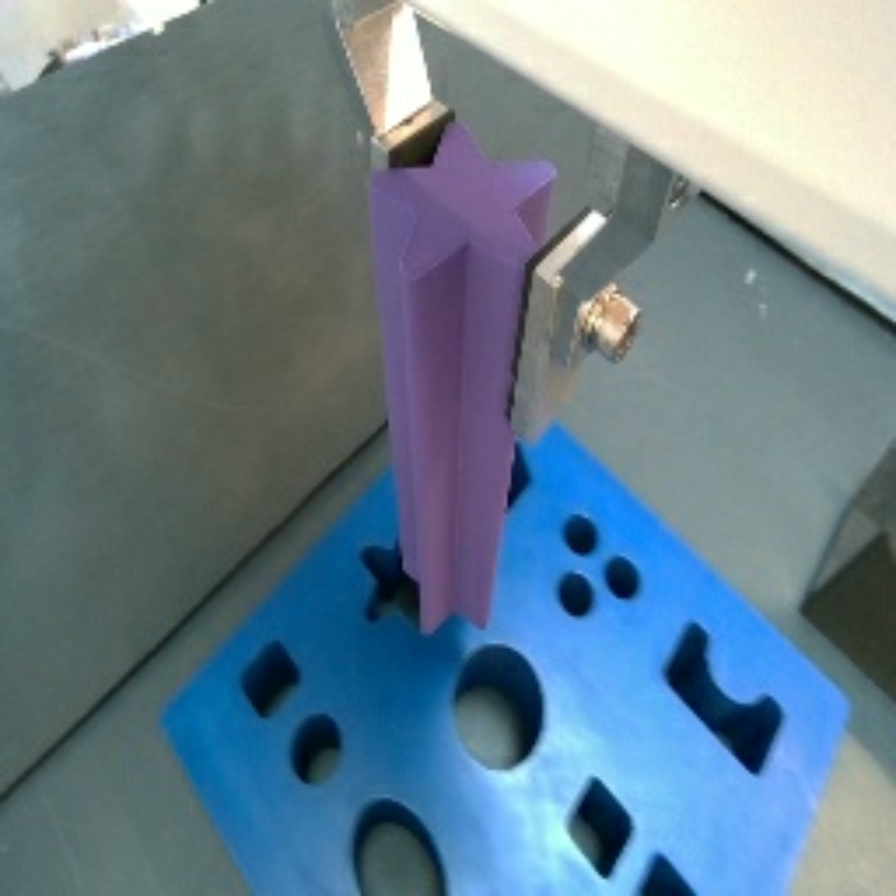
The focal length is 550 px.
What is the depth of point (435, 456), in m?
0.159
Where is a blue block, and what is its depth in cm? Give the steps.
Position in the image: (659, 719)
Opposite edges: (211, 663), (806, 663)
Span in pixels = 806 - 211 = 595 px
True span ≈ 28.4 cm
Distance = focal length × true span / span in pixels = 550 × 28.4 / 595 = 26.3 cm
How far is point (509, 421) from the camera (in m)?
0.143
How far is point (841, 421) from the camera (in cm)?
39.8
